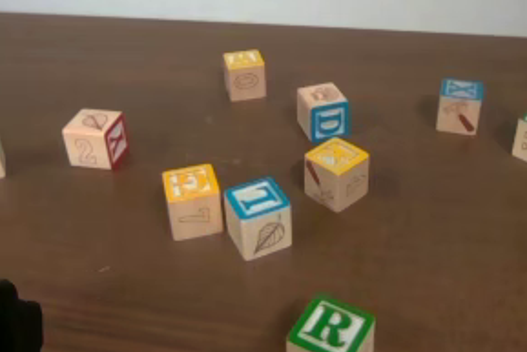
Query: In pixel coordinates where y counts downward from the top row, which of the block near (332, 332) or the cube near (192, 183) has the smaller y value?
Result: The cube
Query: In a top-to-bottom list of what's in the photo, would the cube near (192, 183) be placed after the block near (332, 332)?
Result: No
Query: Is it accurate to tell a viewer of this photo that the cube near (192, 183) sits on the right side of the block near (332, 332)?
Result: No
Query: Reading the scene right to left like a line of text, which comes first, the cube near (192, 183) or the block near (332, 332)?
Result: The block
